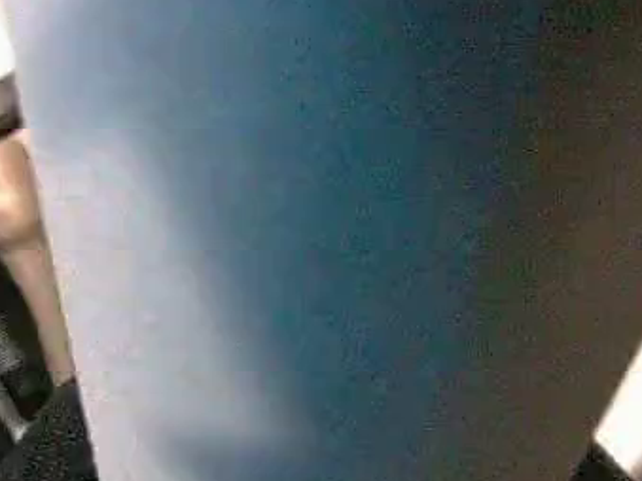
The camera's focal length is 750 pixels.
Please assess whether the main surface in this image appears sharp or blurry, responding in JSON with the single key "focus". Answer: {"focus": "blurry"}
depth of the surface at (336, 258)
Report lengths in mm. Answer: 46
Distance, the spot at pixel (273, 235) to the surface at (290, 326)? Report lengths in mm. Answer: 7
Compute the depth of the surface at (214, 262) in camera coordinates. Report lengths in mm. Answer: 48
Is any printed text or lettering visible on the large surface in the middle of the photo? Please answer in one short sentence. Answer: No printed text or lettering is visible on the surface.
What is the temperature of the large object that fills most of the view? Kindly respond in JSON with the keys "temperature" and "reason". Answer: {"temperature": null, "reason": "The temperature of the object cannot be determined from a photograph."}
